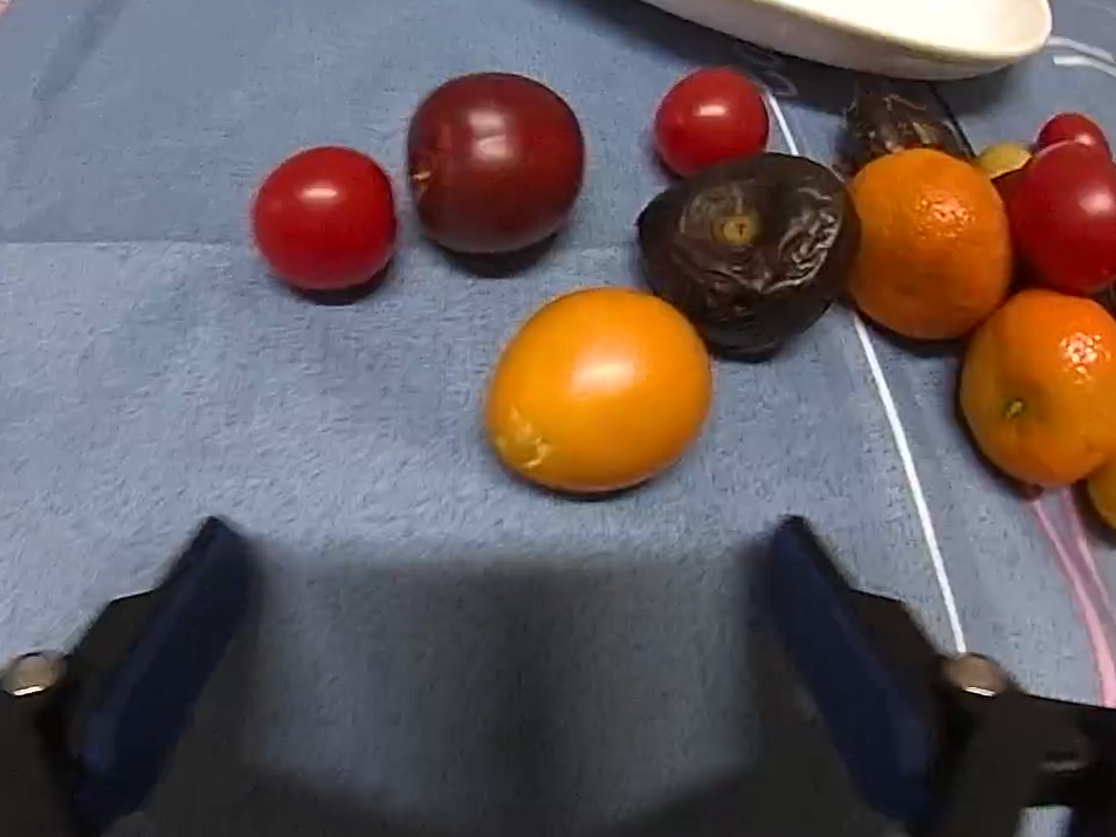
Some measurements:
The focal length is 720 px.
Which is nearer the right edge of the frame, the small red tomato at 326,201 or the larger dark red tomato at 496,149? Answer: the larger dark red tomato
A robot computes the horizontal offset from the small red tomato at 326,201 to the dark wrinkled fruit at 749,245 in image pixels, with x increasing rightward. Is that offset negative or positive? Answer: positive
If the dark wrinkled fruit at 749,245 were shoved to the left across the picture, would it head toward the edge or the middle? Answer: the middle
